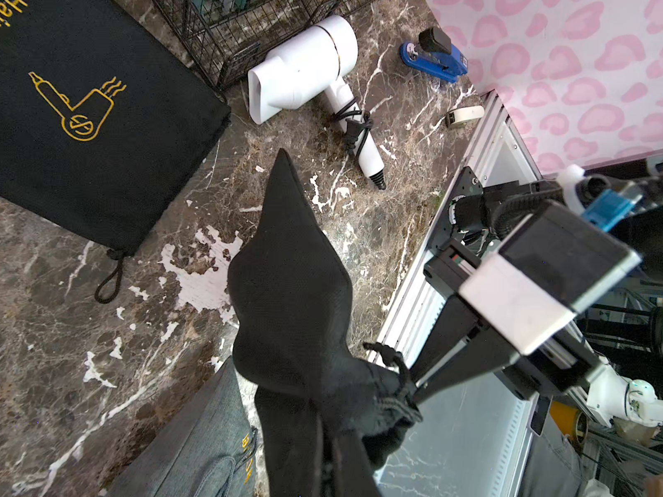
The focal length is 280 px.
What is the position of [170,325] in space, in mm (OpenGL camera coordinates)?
(-181, -81, -308)

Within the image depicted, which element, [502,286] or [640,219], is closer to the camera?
[502,286]

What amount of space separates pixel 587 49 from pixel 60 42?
2.612ft

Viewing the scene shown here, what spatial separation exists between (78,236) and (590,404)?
4.085 ft

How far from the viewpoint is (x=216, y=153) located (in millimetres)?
336

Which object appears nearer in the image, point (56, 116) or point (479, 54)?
point (56, 116)

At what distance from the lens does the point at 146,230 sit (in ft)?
0.942

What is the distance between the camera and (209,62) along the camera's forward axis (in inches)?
13.05

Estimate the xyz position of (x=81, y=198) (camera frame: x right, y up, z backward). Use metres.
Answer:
(-0.241, 0.045, -0.261)

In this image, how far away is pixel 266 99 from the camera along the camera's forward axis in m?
0.324

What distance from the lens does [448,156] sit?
0.568m

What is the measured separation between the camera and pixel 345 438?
67mm

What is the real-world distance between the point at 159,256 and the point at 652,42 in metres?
0.822

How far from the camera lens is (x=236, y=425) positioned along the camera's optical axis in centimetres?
28.0

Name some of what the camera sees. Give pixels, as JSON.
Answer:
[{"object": "black pouch", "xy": [289, 280]}]

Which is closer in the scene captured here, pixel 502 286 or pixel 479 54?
pixel 502 286

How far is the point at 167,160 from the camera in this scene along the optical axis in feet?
0.988

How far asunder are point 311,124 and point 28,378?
1.336ft
